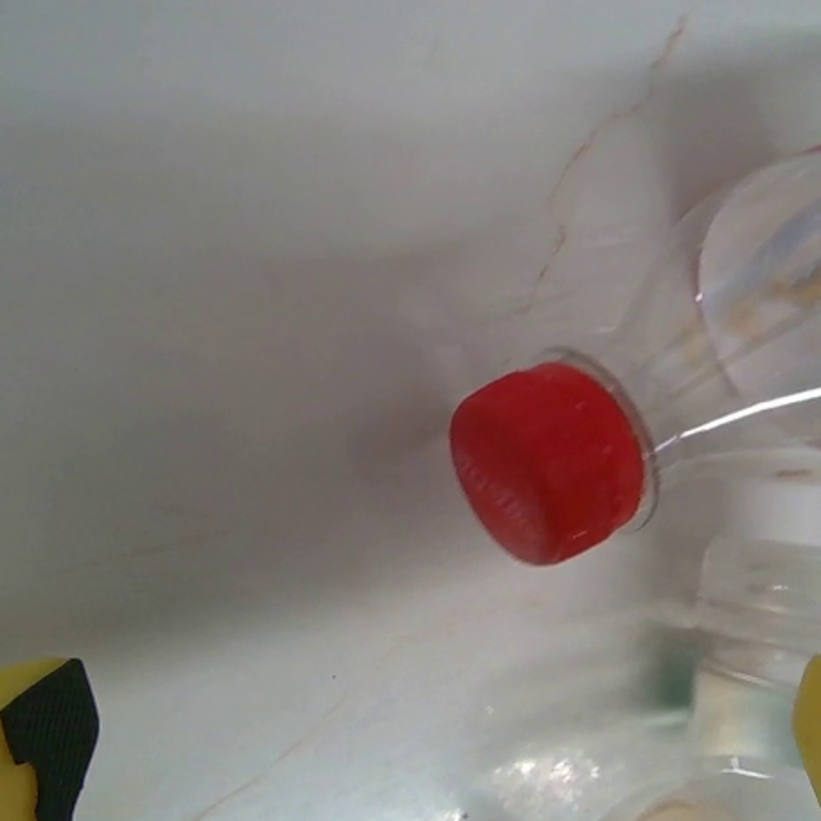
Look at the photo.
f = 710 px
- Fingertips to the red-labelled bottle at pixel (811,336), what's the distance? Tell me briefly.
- roughly 9 cm
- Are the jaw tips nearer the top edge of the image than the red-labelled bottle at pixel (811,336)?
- no
